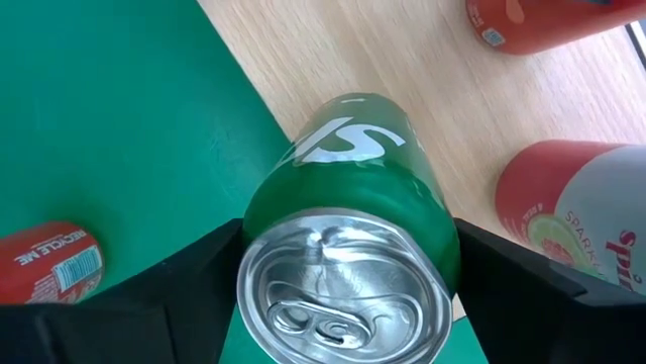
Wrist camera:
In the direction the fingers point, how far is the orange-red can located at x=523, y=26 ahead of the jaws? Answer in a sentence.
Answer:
The orange-red can located at x=523, y=26 lies ahead of the gripper tips, along the gripper axis, by 6.7 centimeters.
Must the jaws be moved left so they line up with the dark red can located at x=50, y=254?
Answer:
yes
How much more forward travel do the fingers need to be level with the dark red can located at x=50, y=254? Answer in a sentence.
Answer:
The dark red can located at x=50, y=254 lies ahead of the gripper tips, along the gripper axis, by 8.4 centimeters.
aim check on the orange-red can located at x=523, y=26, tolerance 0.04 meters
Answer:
no
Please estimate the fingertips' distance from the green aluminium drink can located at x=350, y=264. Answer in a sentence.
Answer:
Right now, the green aluminium drink can located at x=350, y=264 is 3.4 centimeters from the gripper tips.
